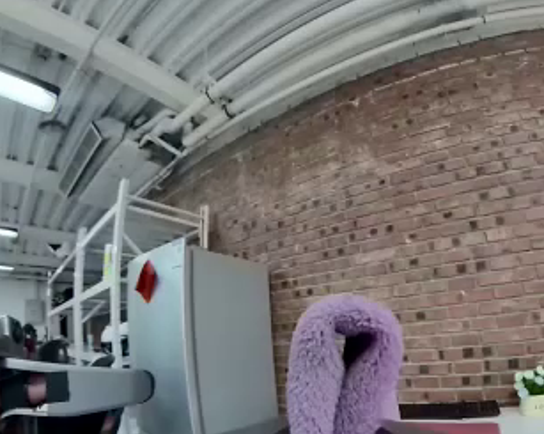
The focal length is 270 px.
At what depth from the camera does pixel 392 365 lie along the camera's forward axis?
69 mm

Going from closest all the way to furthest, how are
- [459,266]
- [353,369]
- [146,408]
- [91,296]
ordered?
[353,369] < [459,266] < [146,408] < [91,296]

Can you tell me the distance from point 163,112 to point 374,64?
148.5 cm

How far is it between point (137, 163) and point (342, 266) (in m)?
1.968

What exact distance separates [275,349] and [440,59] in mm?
1870

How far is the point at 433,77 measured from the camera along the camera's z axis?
4.104 ft

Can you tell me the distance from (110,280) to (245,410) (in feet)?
3.192

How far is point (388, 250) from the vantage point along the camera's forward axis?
3.715 ft

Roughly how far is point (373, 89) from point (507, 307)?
133.9cm

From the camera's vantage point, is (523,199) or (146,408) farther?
(146,408)

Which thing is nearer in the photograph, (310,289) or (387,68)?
(310,289)

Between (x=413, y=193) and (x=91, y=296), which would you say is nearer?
(x=413, y=193)

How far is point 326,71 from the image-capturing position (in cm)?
146.3

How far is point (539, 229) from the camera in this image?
29.38 inches

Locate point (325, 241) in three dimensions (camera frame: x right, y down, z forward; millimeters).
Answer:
(270, 123, 1360)

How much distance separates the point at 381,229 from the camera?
118.4 centimetres

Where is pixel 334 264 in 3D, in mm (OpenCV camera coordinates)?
(304, 233, 1289)

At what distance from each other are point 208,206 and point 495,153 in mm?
1736

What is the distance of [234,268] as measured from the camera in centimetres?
126.4

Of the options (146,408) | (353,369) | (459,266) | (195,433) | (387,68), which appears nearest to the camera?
(353,369)

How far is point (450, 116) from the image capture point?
3.704 feet

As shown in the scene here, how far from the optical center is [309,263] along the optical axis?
54.52 inches

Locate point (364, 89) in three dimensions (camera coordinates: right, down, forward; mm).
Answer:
(502, -770, 1502)
